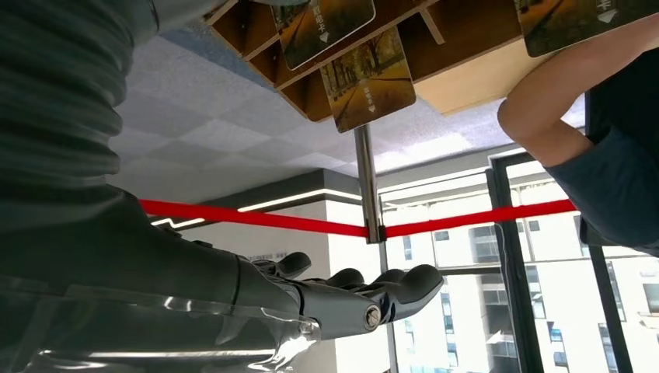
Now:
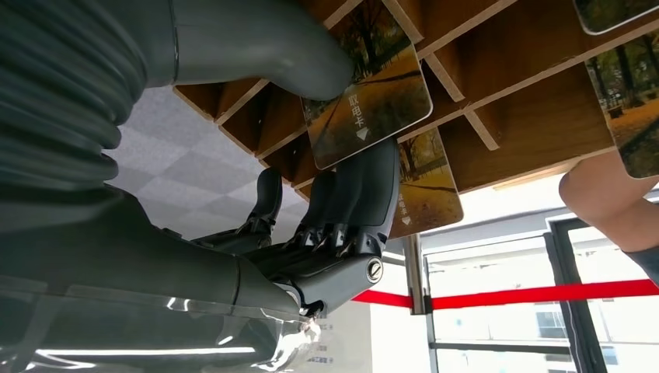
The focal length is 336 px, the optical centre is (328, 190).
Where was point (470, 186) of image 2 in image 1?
[423, 76]
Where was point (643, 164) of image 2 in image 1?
[538, 46]
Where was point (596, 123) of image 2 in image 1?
[513, 17]
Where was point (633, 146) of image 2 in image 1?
[533, 34]
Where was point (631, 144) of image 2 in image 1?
[532, 32]
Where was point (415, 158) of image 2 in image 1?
[379, 56]
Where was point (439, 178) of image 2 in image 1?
[398, 70]
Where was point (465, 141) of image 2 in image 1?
[420, 38]
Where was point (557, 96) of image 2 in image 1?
out of view
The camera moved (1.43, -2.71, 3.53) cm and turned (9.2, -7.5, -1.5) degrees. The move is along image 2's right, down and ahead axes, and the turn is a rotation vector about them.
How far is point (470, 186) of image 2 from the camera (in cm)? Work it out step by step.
Match in image 1: (423, 76)
Lens distortion: small
With the camera's turn undone = (423, 76) rotated by (-9.2, 7.5, 1.5) degrees = (470, 133)
Disparity in y = 133 - 186 = -53 px
Pixels from centre = 133 - 190 = -57 px
Depth = (focal length * move down - pixels from centre * move ahead) / disparity = (336 * (-2.71) - (-57) * 3.53) / (-53) = (-910.56 - (-201.21)) / (-53) = -709.35 / (-53) = 13.4 cm
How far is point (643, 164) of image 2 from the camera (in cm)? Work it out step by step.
Match in image 1: (538, 46)
Lens distortion: small
With the camera's turn undone = (538, 46) rotated by (-9.2, 7.5, 1.5) degrees = (594, 102)
Disparity in y = 102 - 164 = -62 px
Pixels from centre = 102 - 190 = -88 px
Depth = (focal length * move down - pixels from centre * move ahead) / disparity = (336 * (-2.71) - (-88) * 3.53) / (-62) = (-910.56 - (-310.64)) / (-62) = -599.92 / (-62) = 9.7 cm
